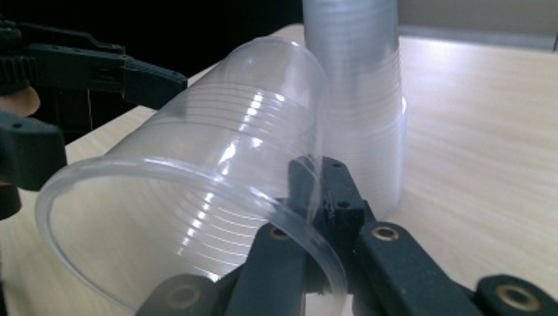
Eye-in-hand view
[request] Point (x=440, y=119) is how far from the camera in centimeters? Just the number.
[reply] 33.3
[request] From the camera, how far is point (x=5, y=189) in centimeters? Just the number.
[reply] 18.1
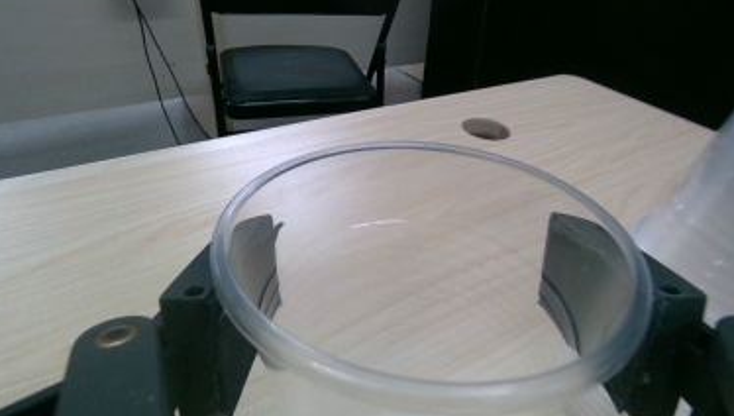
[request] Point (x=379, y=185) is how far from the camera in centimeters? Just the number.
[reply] 14.3
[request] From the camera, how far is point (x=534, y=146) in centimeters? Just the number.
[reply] 41.5
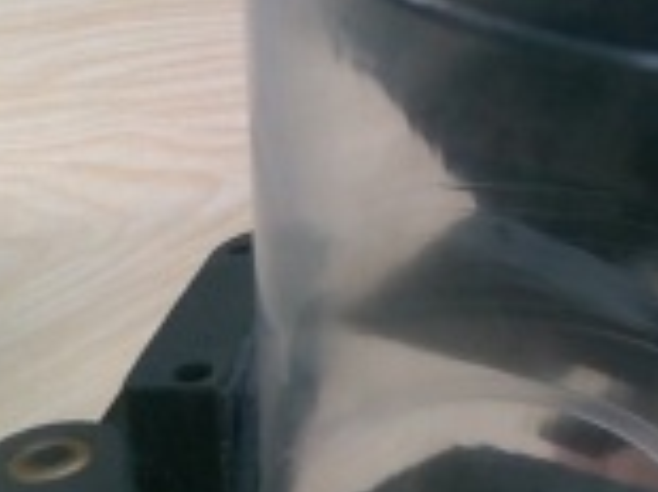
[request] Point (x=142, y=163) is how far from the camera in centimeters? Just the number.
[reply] 35.0
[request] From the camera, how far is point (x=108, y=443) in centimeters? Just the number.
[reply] 7.5
